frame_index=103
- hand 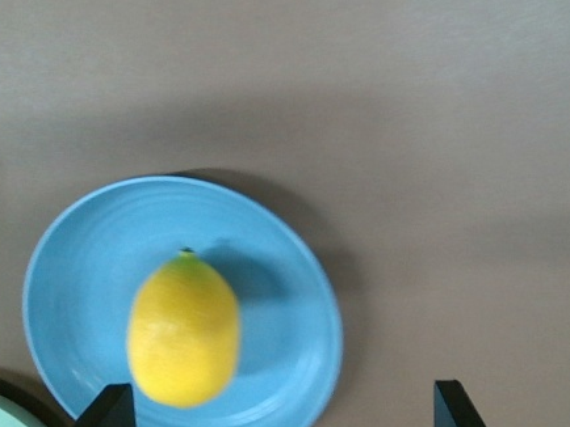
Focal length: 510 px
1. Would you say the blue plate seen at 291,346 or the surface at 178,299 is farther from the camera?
the blue plate seen at 291,346
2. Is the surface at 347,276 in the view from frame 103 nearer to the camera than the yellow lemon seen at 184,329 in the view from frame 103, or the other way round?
the yellow lemon seen at 184,329 in the view from frame 103
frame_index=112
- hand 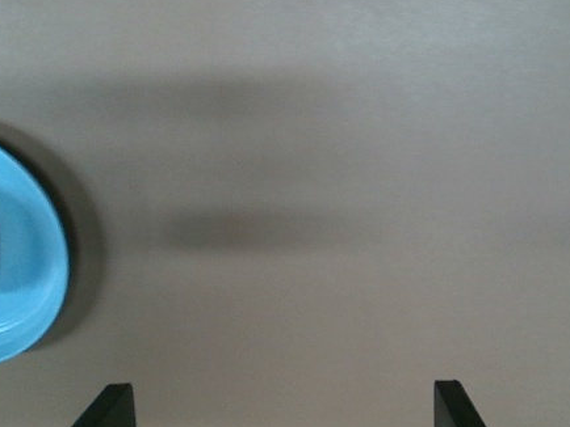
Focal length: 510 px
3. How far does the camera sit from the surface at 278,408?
43.8 cm
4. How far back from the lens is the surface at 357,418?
43.5 cm
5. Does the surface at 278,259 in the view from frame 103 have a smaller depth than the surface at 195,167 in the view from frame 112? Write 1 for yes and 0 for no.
1
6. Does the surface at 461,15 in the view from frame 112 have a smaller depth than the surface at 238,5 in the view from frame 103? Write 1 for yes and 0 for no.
0
